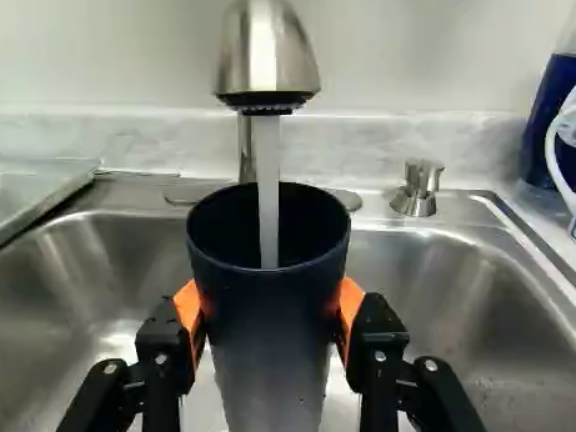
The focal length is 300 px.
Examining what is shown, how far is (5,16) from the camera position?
39.9 cm

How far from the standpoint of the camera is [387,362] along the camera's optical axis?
122 mm

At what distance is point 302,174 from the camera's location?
0.461 m

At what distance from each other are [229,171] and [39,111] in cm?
31.4

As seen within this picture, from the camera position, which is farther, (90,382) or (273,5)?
(273,5)

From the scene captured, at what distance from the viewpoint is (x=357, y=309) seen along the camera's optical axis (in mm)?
139

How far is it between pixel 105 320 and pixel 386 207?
0.427 meters

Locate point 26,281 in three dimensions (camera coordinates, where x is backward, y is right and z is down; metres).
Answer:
(-0.326, -0.307, 0.077)

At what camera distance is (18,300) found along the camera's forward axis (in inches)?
12.47

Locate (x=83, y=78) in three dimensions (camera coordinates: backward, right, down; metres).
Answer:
(-0.437, -0.310, -0.209)

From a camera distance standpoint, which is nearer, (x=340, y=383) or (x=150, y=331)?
(x=150, y=331)

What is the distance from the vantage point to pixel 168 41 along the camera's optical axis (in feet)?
1.337

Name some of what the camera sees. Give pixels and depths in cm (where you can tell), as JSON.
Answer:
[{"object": "faucet", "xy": [268, 50], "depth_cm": 13.1}, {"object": "cup", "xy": [270, 319]}]

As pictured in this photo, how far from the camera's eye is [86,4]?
0.388m

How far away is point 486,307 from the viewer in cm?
32.7

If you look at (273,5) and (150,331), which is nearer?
(150,331)

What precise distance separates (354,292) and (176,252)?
301 millimetres

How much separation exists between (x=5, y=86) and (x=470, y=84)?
69.3cm
